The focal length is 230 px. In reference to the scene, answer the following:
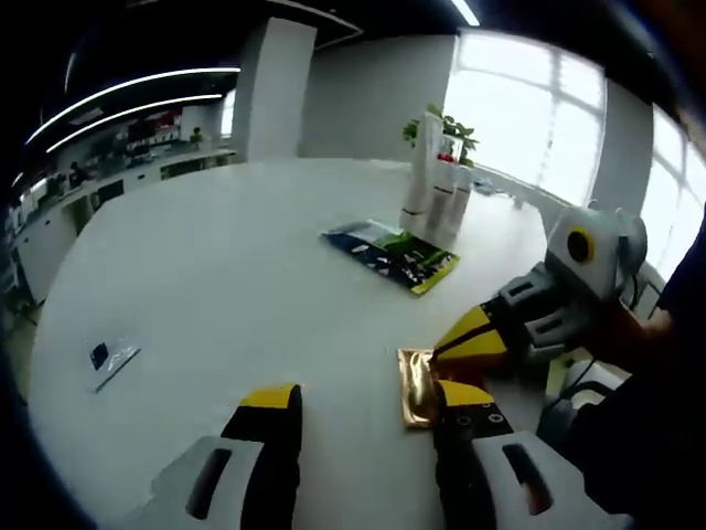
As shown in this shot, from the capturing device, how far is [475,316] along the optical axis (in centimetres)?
16.1

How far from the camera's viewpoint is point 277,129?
7.271ft

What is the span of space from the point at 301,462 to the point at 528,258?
1.549 ft

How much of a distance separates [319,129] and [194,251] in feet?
11.36

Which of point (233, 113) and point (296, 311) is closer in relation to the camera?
point (296, 311)

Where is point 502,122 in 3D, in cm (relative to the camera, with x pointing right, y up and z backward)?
(136.5, 154.1, -161.8)

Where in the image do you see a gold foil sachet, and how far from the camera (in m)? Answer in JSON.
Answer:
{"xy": [413, 387], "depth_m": 0.137}

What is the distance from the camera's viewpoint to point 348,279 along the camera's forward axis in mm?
227

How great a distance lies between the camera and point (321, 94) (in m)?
2.62

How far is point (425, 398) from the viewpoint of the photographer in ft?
0.43

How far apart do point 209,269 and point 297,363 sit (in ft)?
0.49

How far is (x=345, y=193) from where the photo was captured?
1.666 feet

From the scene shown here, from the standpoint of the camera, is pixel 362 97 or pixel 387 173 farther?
pixel 362 97

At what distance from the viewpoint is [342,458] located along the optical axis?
0.09m

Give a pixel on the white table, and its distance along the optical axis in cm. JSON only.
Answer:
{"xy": [221, 254], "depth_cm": 23.1}

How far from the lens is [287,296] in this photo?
0.635ft

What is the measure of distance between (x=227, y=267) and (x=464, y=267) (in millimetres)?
284

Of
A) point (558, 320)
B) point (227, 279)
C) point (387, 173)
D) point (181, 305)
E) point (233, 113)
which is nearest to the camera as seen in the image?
point (558, 320)

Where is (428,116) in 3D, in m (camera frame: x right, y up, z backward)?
(0.086, 0.215, -0.248)

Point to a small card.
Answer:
[107,359]
